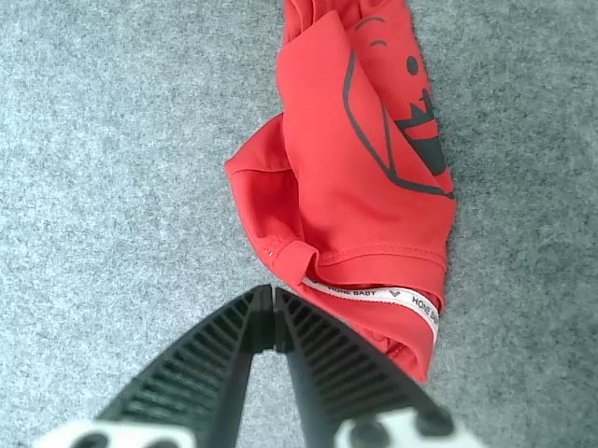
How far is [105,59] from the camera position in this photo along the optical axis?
283mm

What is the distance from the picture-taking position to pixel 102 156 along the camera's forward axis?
286mm

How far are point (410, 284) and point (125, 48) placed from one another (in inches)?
9.27

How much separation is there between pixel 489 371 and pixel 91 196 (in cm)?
28.0

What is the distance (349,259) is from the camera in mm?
221

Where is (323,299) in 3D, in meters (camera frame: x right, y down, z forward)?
(0.013, 0.037, 0.210)

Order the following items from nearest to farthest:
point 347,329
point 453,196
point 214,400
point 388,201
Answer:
point 214,400 → point 347,329 → point 388,201 → point 453,196

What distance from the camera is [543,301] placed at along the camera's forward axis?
9.92 inches

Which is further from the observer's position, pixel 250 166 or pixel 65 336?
pixel 65 336

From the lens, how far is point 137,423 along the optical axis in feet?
0.257

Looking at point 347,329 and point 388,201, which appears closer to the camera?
point 347,329

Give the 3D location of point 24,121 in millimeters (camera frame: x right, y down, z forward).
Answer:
(-188, -71, 292)

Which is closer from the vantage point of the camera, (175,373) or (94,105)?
(175,373)

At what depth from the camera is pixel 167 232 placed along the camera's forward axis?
11.08 inches

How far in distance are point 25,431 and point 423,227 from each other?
309 mm

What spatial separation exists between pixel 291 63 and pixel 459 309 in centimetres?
17.3

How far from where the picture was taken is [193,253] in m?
0.279

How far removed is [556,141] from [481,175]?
0.046 m

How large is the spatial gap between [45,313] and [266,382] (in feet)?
0.532

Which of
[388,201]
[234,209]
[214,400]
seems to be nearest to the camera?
[214,400]

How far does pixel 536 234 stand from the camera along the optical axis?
0.251 m

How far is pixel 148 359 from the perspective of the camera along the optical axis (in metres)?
0.287

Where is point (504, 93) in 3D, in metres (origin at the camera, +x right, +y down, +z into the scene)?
(0.122, -0.078, 0.251)
